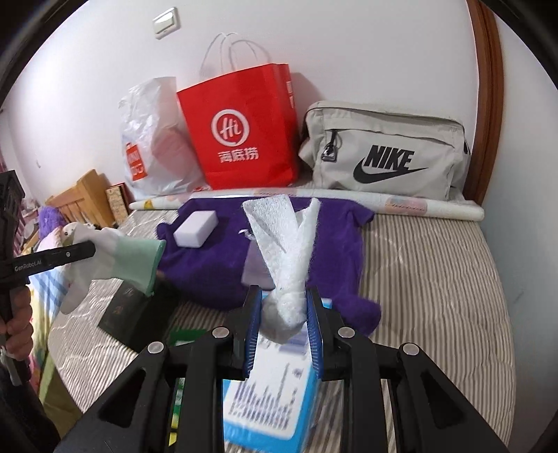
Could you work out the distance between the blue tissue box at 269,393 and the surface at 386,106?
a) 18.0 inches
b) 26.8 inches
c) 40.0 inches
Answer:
a
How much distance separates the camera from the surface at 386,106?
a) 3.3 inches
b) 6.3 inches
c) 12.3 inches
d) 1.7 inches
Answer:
c
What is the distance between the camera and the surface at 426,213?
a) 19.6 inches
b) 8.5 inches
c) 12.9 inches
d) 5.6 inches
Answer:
c
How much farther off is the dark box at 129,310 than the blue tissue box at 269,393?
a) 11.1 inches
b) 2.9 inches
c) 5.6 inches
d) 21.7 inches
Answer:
b
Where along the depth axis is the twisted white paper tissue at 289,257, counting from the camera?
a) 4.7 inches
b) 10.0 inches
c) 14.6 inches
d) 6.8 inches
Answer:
a
